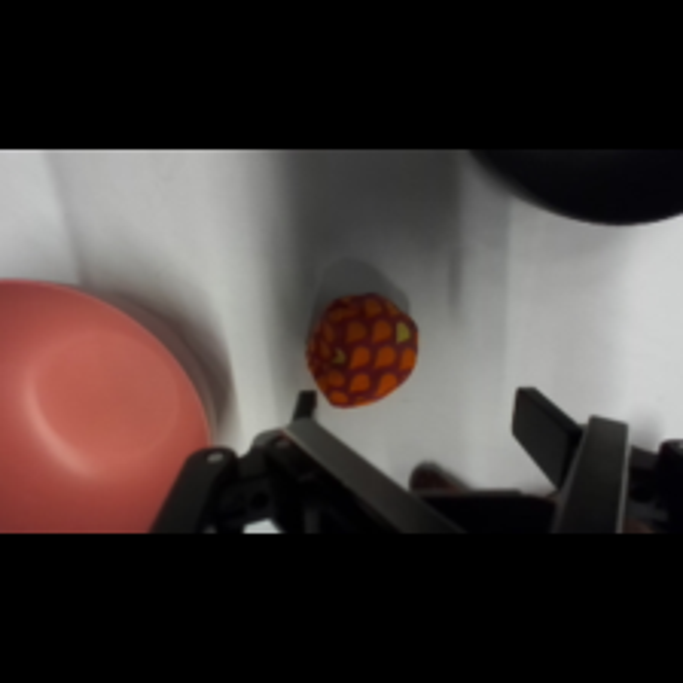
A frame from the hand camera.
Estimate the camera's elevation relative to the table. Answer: 239mm
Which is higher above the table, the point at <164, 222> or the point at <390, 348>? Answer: The point at <390, 348>
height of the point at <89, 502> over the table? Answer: 16mm
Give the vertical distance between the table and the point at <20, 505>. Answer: 30mm
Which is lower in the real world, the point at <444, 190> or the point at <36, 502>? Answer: The point at <444, 190>
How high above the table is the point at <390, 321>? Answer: 40mm
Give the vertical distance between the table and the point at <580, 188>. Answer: 15mm
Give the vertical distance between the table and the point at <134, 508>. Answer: 21mm
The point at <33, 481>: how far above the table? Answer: 18mm
